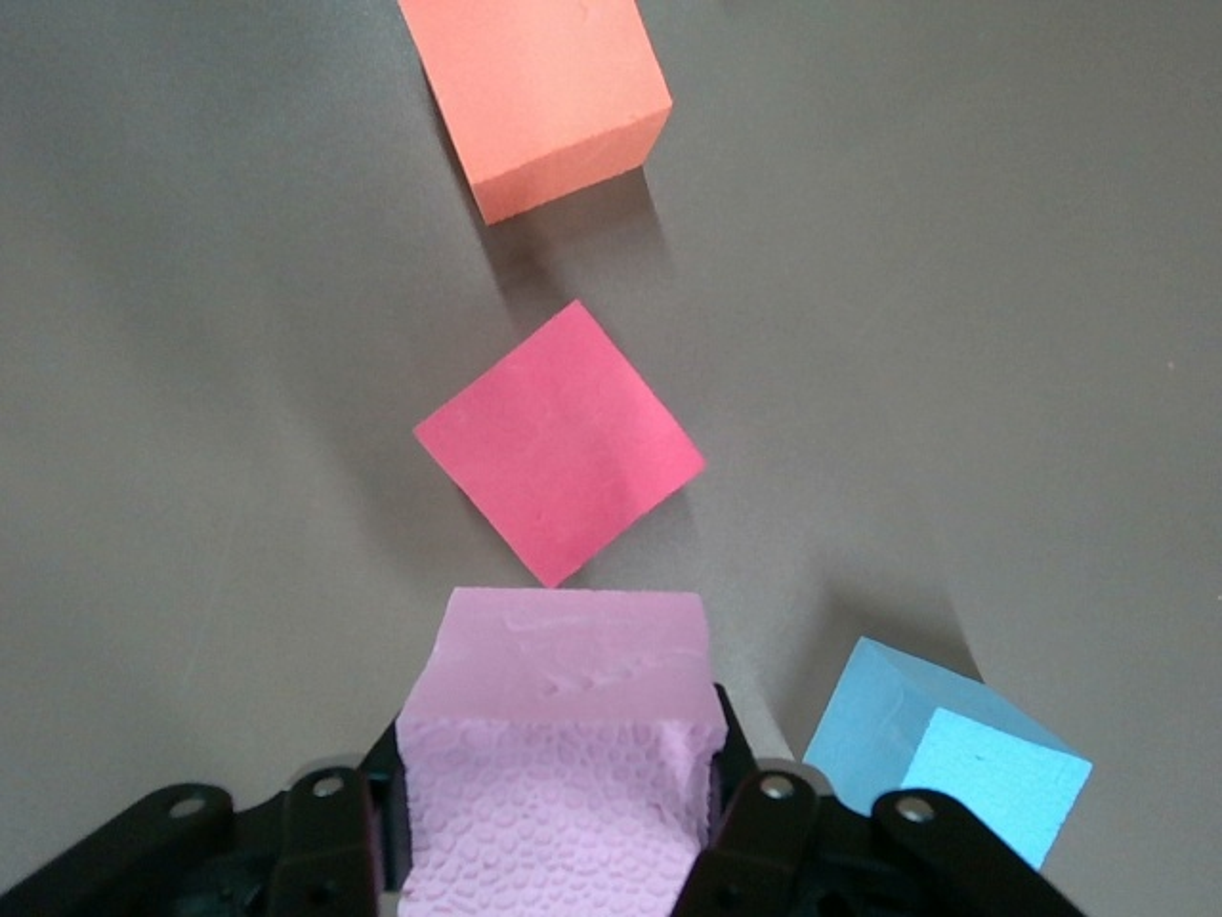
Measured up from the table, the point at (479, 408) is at 2.3 inches.
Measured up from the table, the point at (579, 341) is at 2.3 inches.
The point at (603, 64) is 2.3 inches above the table.
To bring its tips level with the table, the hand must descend 4.5 inches.
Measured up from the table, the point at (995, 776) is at 2.3 inches.
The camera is 10.6 inches above the table.
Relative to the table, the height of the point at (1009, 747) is 2.3 inches.
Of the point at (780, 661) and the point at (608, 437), the point at (780, 661) is lower.
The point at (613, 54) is 2.3 inches above the table.
